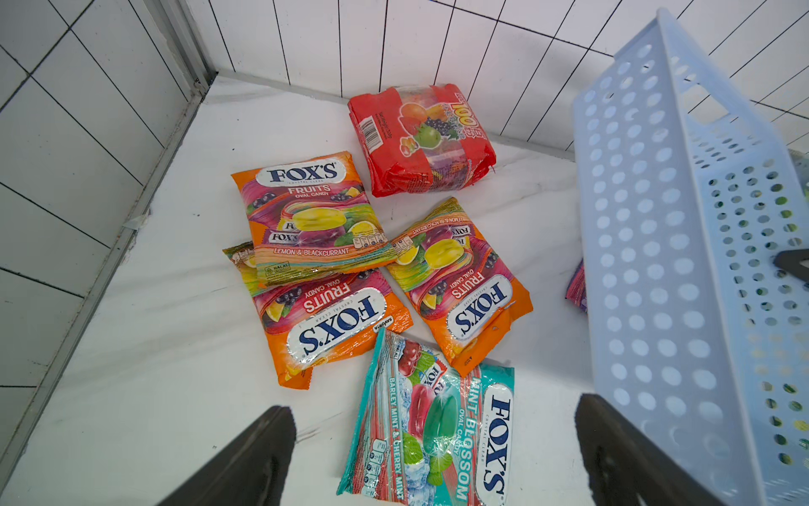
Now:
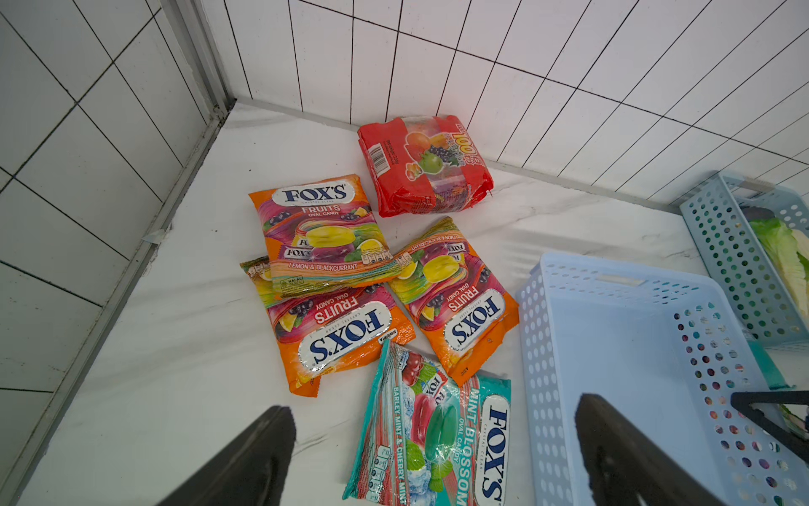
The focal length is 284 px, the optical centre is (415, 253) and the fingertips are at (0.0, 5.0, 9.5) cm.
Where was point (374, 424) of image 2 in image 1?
[370, 417]
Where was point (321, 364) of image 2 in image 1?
[312, 356]
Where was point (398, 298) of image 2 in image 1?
[397, 284]
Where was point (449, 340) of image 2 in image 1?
[452, 330]
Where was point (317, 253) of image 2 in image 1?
[305, 237]
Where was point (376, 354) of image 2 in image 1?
[371, 343]
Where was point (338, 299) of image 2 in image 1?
[328, 286]
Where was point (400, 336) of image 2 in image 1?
[396, 324]
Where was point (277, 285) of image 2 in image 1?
[262, 272]
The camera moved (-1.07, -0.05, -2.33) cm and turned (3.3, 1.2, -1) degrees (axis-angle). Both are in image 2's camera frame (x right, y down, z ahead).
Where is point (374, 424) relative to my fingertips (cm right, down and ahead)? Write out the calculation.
Same point in image 1: (370, 417)
Lens distortion: small
Without the rotation = (370, 417) rotated by (-3.3, -1.2, 1) degrees = (359, 439)
Parallax in x = 359 − 374 = -15 px
Pixels from centre = 359 − 415 = -56 px
Depth = (focal length × move right − pixels from centre × move ahead) ÷ parallax = (284 × (-1.07) − (-56) × (-2.33)) ÷ (-15) = (-303.88 − 130.48) ÷ (-15) = -434.36 ÷ (-15) = 29.0 cm
Right of the camera ≈ -4.2 cm
Down from the camera ≈ 16.3 cm
Offset = (right, down, depth) − fingertips = (-4.2, 16.3, 29.0) − (0.0, 5.0, 9.5) = (-4.2, 11.3, 19.5) cm
Between the fingers? no
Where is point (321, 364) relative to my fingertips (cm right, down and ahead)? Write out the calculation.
Same point in image 1: (312, 356)
Lens distortion: small
Without the rotation = (312, 356) rotated by (-3.3, -1.2, 1) degrees = (301, 374)
Parallax in x = 301 − 321 = -20 px
Pixels from centre = 301 − 415 = -114 px
Depth = (focal length × move right − pixels from centre × move ahead) ÷ parallax = (284 × (-1.07) − (-114) × (-2.33)) ÷ (-20) = (-303.88 − 265.62) ÷ (-20) = -569.5 ÷ (-20) = 28.5 cm
Right of the camera ≈ -9.5 cm
Down from the camera ≈ 10.5 cm
Offset = (right, down, depth) − fingertips = (-9.5, 10.5, 28.5) − (0.0, 5.0, 9.5) = (-9.5, 5.5, 19.0) cm
Between the fingers? no
